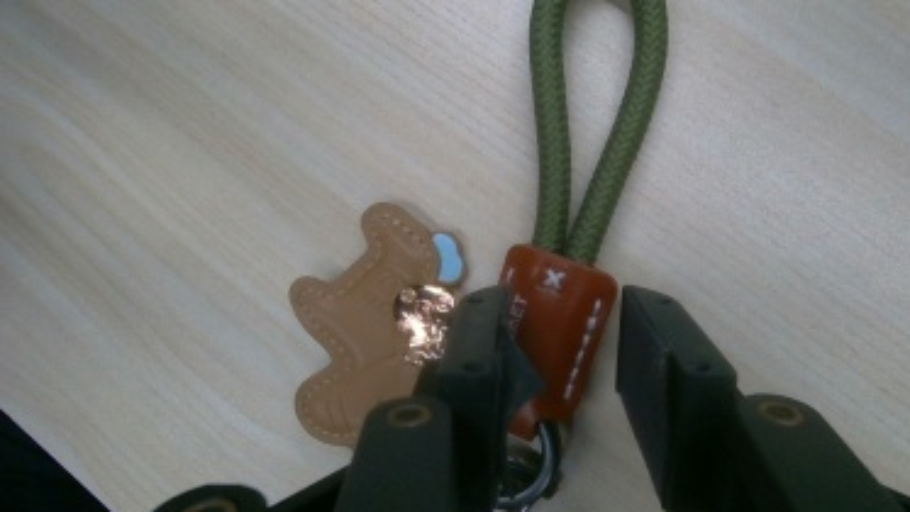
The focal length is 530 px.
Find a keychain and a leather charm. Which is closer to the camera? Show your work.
Keychain: at (555, 323), depth ≈ 9.9 cm
Leather charm: at (367, 323), depth ≈ 12.3 cm
Compare the depths: 9.9 < 12.3
Answer: keychain
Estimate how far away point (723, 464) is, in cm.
6.8
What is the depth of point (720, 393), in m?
0.07
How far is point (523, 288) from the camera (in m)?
0.10
